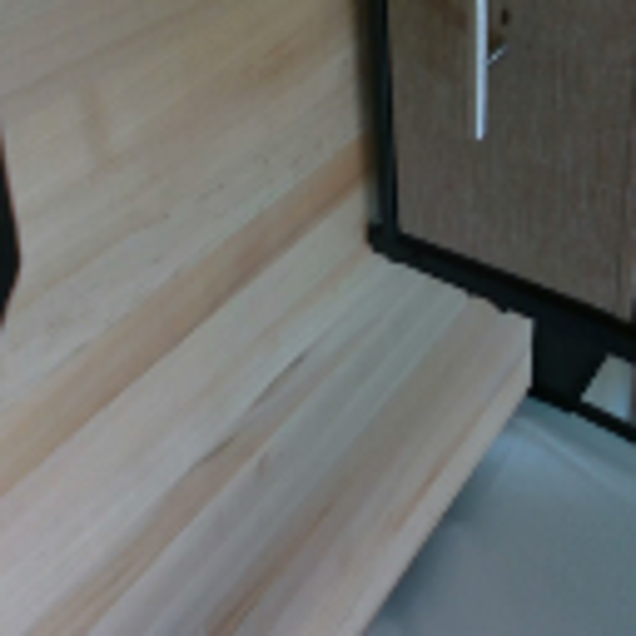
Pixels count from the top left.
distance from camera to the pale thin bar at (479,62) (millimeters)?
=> 445
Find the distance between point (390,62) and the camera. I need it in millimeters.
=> 503
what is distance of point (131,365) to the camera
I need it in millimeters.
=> 414
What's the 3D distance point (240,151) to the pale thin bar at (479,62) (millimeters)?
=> 179
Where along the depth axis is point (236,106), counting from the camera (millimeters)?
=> 436
